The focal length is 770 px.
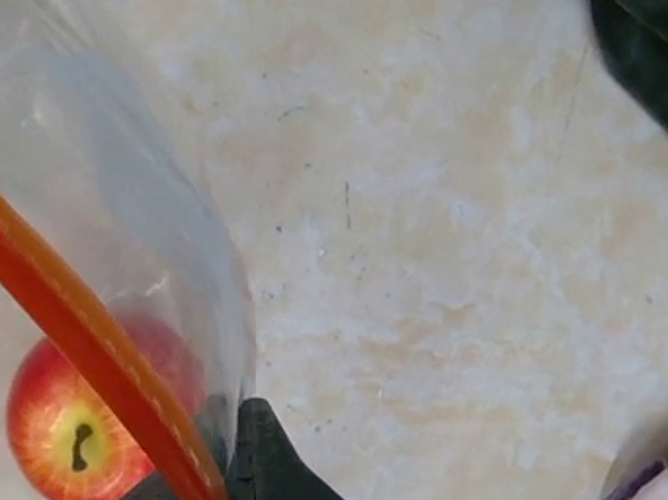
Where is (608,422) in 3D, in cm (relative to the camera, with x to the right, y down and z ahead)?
(16.5, 10.5, 47.4)

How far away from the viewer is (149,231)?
0.369m

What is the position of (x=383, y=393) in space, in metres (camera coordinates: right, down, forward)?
(0.026, 0.079, 0.418)

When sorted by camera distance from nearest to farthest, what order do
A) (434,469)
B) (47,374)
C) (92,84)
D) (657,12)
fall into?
(47,374) → (92,84) → (657,12) → (434,469)

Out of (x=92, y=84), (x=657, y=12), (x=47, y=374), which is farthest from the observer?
(x=657, y=12)

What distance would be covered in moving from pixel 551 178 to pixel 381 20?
5.21 inches

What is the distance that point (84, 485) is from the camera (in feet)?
0.840

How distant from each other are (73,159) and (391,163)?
163 millimetres

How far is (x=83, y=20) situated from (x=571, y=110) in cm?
26.9

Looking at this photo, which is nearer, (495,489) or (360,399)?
(360,399)

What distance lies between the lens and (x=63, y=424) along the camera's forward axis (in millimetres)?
255

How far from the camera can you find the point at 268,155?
38.7 centimetres

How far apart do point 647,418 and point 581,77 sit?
21.1 cm

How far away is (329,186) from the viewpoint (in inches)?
15.75

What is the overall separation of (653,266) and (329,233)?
20.8cm

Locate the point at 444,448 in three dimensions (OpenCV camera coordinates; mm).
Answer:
(62, 112, 434)

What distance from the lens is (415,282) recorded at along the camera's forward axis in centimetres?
42.1

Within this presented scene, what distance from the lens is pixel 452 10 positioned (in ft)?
1.374

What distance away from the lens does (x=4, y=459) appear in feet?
1.142

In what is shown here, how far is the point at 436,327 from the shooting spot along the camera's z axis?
0.428 metres

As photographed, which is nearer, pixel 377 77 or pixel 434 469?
pixel 377 77

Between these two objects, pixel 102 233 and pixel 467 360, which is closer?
pixel 102 233

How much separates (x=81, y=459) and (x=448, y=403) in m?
0.234
